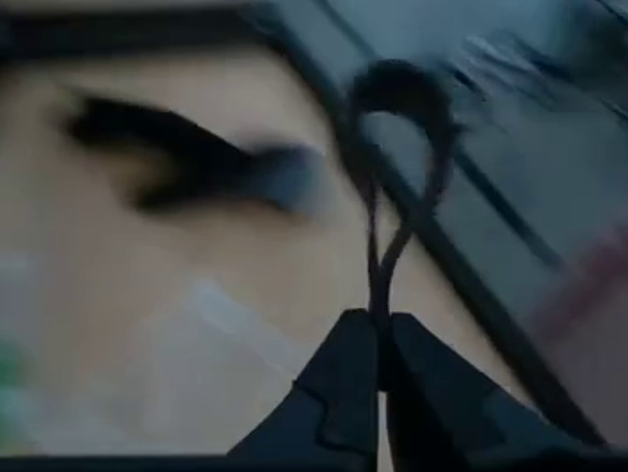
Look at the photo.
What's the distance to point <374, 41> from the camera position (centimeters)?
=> 208.4 centimeters
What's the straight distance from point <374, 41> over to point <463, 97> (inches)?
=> 14.9 inches
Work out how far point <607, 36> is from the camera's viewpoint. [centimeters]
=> 256.3 centimeters
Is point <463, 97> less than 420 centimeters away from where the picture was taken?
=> yes
